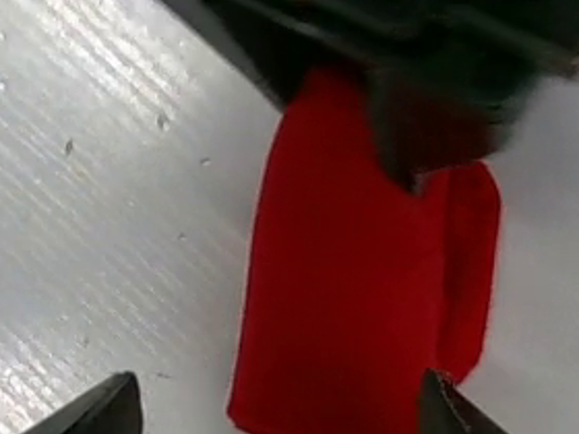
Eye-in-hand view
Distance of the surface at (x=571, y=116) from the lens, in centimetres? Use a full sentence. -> The camera is separated from the surface at (x=571, y=116) by 21.1 centimetres.
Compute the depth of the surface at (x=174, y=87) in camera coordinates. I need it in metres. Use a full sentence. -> The range from the camera to the surface at (x=174, y=87) is 0.209 metres.
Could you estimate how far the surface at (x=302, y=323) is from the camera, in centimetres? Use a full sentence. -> The camera is separated from the surface at (x=302, y=323) by 16.4 centimetres.
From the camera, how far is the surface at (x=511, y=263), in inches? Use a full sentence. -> Along the camera's viewing axis, the surface at (x=511, y=263) is 8.1 inches out.
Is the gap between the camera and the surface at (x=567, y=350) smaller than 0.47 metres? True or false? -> true
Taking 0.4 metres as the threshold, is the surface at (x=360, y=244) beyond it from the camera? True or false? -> false
